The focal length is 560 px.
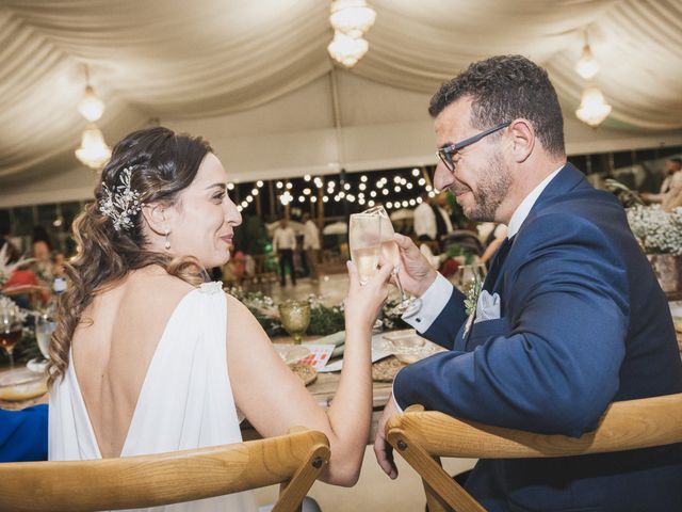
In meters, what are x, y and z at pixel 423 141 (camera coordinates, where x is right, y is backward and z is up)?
(1.88, -12.63, 2.61)

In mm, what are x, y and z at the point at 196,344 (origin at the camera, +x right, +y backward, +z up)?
(-316, -1214, -192)

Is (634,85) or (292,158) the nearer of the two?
(634,85)

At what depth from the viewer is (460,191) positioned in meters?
1.54

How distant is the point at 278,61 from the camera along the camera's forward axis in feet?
32.5

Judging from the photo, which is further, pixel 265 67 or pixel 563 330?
pixel 265 67

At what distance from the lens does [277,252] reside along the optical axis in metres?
14.4

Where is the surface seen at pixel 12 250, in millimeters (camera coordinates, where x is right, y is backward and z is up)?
(-3314, -5598, 59)

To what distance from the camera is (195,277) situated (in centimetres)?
138

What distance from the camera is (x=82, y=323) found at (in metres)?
1.35

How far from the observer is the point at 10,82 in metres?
7.10

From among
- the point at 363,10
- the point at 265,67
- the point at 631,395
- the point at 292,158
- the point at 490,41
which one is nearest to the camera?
the point at 631,395

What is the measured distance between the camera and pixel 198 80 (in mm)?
9422

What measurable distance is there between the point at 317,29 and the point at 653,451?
9025mm

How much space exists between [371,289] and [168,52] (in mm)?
7199

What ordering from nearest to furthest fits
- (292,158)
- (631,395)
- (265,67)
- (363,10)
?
(631,395) → (363,10) → (265,67) → (292,158)

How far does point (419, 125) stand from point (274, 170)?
3.46 meters

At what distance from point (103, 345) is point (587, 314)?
104 centimetres

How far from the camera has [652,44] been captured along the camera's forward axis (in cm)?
776

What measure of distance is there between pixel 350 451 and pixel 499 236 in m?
4.61

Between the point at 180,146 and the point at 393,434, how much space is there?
101 centimetres

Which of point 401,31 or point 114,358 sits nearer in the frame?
point 114,358

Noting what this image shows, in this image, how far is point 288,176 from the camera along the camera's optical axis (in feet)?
41.2
